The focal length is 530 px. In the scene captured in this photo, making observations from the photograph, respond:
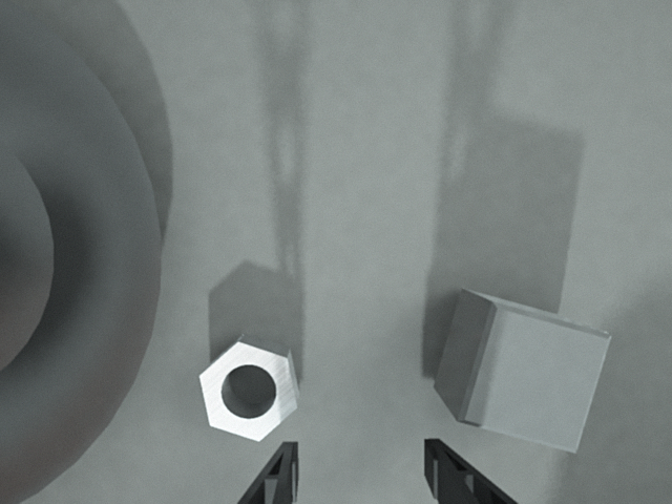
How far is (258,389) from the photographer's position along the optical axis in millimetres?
168

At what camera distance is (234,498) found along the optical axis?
17.0cm

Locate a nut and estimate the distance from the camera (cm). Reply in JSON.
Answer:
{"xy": [238, 410], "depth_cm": 16.0}

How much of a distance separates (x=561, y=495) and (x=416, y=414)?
54 millimetres

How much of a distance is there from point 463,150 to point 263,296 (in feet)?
0.254

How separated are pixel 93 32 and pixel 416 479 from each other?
171 mm

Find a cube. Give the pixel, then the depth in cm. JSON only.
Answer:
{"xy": [520, 370], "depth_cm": 13.7}

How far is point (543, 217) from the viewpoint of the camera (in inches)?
6.61

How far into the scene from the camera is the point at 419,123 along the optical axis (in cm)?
16.6

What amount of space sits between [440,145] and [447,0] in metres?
0.044

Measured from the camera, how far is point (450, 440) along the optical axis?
171 millimetres

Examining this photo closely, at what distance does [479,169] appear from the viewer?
0.547 ft

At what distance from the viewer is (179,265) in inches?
6.53

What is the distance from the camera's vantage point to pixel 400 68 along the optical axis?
0.165 metres

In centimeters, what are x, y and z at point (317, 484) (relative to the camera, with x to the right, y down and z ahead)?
(-0.6, 7.4, 17.0)

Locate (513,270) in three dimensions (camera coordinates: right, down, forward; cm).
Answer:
(5.6, 0.6, 16.9)
